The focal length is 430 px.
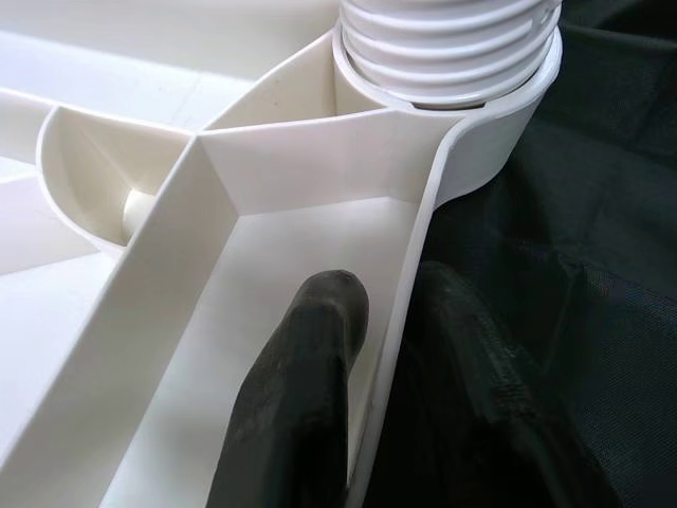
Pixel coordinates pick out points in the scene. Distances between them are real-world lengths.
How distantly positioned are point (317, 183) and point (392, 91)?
3.8 cm

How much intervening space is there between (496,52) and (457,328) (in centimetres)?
6.1

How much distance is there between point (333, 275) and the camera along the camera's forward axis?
0.096 meters

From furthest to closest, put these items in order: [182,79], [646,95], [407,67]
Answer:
[182,79], [646,95], [407,67]

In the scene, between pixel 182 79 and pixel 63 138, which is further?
pixel 182 79

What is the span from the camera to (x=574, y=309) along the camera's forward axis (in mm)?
106

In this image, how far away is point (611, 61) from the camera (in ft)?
0.450

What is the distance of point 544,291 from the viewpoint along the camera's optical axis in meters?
0.109

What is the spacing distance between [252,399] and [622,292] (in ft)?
0.307

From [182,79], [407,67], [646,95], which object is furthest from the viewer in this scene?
[182,79]

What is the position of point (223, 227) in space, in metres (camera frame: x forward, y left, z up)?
(0.138, 0.038, 0.008)

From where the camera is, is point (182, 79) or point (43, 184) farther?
point (182, 79)

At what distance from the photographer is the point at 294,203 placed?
140 millimetres

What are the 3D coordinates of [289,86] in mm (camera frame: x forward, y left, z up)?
(123, 15, 48)

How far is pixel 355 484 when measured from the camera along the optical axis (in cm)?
6.5

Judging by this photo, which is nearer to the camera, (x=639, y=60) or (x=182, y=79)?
(x=639, y=60)

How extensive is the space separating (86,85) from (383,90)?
0.450 ft

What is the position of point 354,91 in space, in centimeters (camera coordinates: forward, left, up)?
(11.0, -0.3, 4.1)

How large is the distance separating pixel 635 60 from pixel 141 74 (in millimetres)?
178

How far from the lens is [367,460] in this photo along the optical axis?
66 millimetres

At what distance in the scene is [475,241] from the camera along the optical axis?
119mm

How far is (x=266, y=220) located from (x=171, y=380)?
0.184 ft

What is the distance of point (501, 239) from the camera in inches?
4.65
